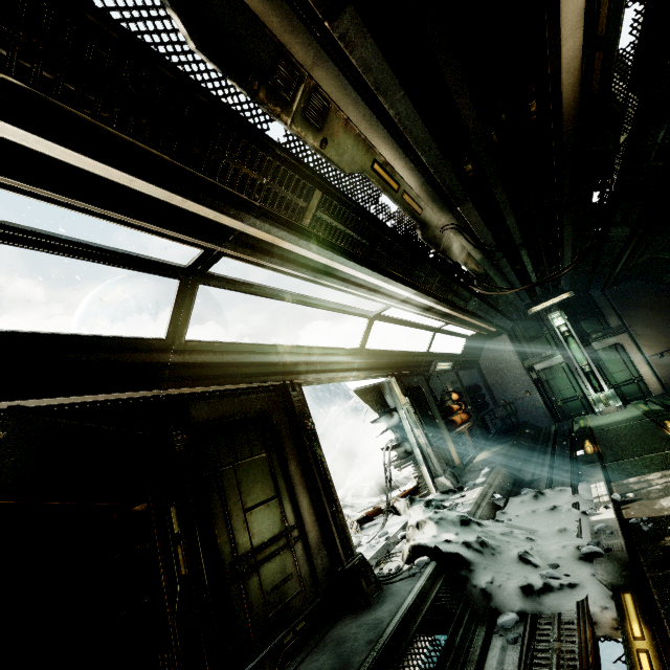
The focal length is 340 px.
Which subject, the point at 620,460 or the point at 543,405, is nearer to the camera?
the point at 620,460

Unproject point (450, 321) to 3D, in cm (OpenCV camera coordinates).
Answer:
(302, -34, 874)

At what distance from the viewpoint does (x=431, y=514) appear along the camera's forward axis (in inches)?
203

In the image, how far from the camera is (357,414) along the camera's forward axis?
24516 mm

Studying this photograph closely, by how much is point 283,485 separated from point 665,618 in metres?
3.65

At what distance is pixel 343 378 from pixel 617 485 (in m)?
4.97

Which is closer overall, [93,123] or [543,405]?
[93,123]

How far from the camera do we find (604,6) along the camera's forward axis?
2639mm

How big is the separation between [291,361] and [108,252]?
8.68 ft

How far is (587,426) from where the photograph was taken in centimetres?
1089

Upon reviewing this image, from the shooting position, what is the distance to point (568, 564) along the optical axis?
3.86 metres

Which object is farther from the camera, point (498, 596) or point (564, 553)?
point (564, 553)

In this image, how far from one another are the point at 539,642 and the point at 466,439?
24.1 feet

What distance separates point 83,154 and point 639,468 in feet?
28.8

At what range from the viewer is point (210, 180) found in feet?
7.54

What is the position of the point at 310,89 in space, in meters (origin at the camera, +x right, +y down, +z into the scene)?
(-0.18, -1.84, 2.51)

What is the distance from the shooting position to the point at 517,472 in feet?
26.1

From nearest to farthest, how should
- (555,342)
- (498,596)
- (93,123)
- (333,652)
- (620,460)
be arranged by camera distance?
(93,123) → (333,652) → (498,596) → (620,460) → (555,342)

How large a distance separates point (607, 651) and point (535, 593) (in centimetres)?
390

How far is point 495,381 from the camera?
14.6 meters

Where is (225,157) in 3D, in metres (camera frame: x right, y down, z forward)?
(-0.75, -1.22, 2.31)

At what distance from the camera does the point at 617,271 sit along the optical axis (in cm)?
989

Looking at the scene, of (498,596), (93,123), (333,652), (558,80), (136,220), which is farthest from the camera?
(498,596)
